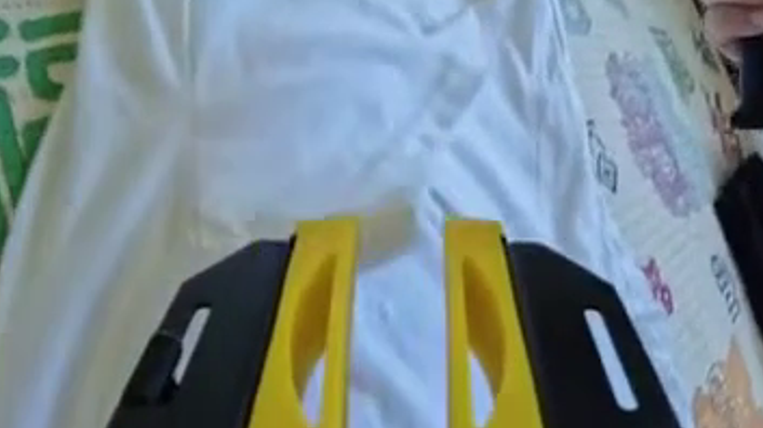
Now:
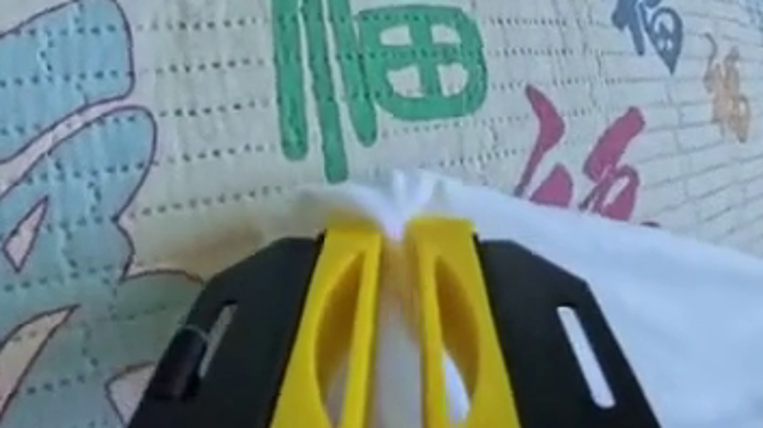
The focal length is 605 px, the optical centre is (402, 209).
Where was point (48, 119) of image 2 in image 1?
out of view
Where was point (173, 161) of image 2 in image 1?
out of view
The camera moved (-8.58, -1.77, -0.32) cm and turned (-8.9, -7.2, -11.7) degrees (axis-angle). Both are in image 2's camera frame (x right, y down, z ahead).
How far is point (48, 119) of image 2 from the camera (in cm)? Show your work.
Match in image 1: out of view, so can't triangulate
Depth by eye ≈ 14.5 cm
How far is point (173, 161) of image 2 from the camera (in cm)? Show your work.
Match in image 1: out of view, so can't triangulate
Depth by eye ≈ 16.4 cm
